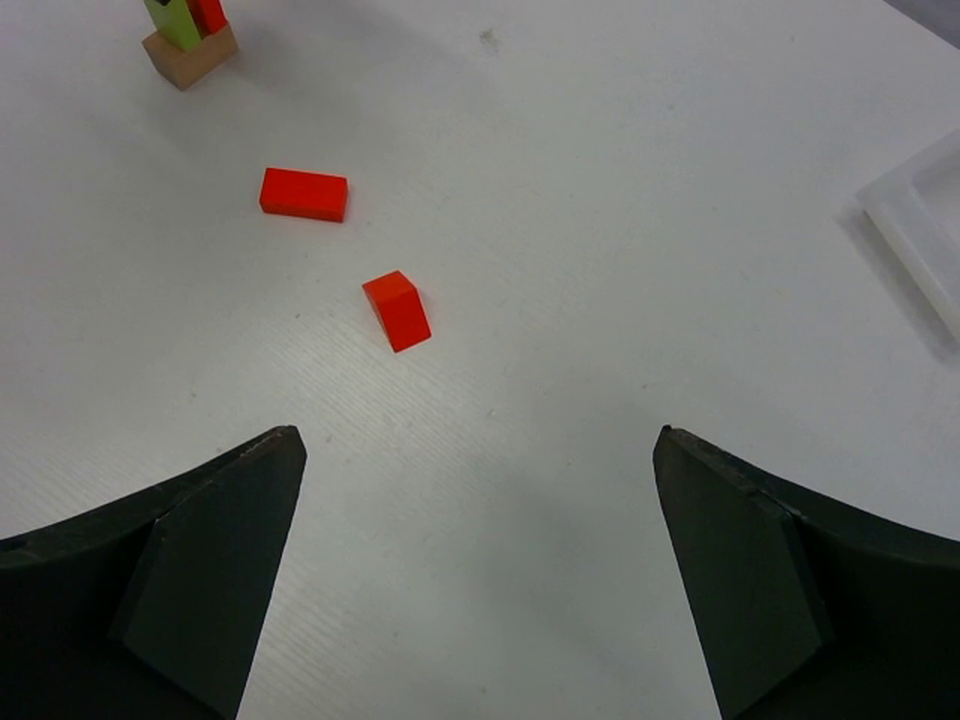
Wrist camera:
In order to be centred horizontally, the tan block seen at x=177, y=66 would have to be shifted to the right.
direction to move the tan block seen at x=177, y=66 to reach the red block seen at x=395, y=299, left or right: right
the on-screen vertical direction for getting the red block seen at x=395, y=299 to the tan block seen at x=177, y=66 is up
